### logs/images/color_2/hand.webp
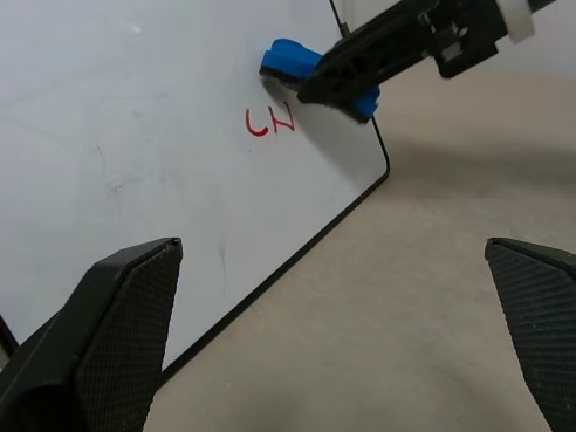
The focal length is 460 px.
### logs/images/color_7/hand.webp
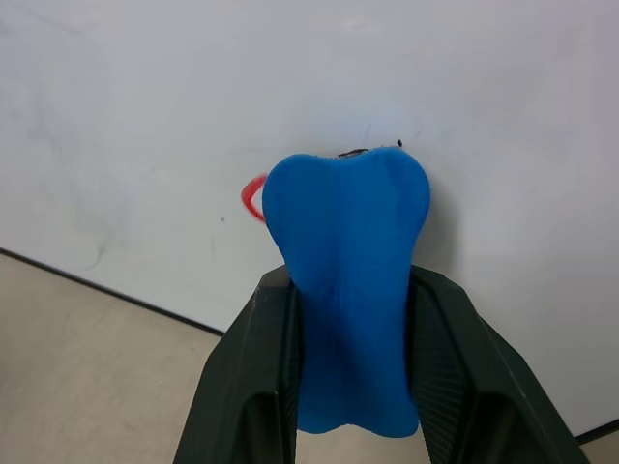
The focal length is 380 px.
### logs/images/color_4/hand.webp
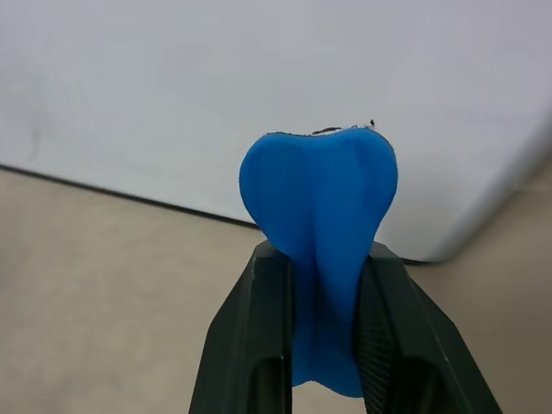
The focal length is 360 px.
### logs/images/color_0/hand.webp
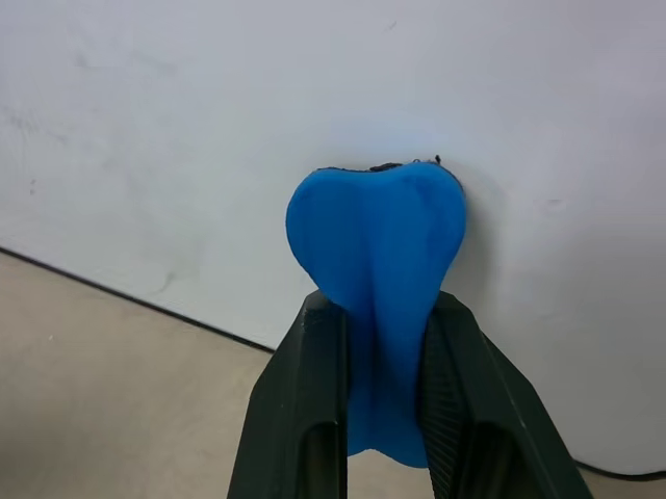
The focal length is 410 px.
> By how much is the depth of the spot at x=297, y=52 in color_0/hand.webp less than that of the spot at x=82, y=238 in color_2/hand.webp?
9.7 centimetres
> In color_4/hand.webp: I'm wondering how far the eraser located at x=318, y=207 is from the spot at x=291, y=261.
1.3 centimetres
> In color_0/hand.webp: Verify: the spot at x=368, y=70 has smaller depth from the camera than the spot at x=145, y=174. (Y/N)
Y
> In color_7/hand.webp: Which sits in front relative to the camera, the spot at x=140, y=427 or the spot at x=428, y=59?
the spot at x=428, y=59
